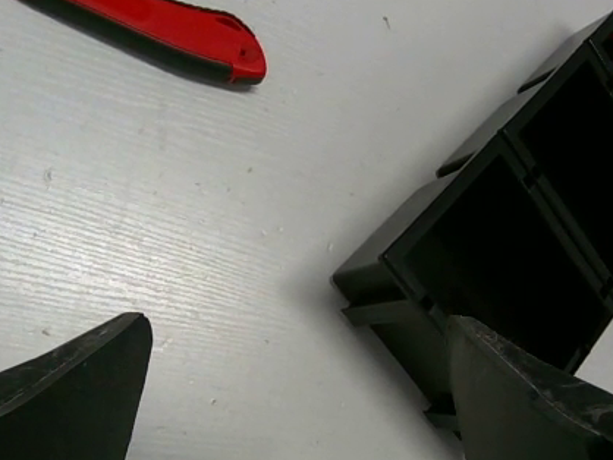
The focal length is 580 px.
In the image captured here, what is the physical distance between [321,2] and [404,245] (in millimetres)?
201

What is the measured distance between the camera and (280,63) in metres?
0.38

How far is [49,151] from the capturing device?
0.30 metres

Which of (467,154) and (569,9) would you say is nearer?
(467,154)

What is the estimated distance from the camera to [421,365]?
348 millimetres

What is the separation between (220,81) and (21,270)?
158mm

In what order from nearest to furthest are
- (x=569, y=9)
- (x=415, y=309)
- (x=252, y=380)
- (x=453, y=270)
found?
(x=415, y=309)
(x=252, y=380)
(x=453, y=270)
(x=569, y=9)

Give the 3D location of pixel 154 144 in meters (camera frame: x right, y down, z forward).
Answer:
(-0.086, -0.048, 0.330)

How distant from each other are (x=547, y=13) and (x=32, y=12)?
417mm

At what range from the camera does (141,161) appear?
32.5 cm

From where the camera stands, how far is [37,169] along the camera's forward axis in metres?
0.30

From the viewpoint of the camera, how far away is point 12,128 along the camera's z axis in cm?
29.9

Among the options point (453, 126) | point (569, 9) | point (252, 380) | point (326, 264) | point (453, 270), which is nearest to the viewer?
point (252, 380)

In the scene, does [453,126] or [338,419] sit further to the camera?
[453,126]

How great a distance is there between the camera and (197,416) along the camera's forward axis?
0.31 m

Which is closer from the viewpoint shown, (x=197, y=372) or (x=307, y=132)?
(x=197, y=372)

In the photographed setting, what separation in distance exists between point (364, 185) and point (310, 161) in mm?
42

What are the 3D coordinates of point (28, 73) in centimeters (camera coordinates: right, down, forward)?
(-14.6, -8.2, 30.8)

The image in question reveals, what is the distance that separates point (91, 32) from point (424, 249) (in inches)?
9.70

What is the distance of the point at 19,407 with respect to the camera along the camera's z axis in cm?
8.6

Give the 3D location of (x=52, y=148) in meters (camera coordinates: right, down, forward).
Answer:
(-0.133, -0.042, 0.305)

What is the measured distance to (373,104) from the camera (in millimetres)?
406

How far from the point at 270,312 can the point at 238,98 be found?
0.436 ft
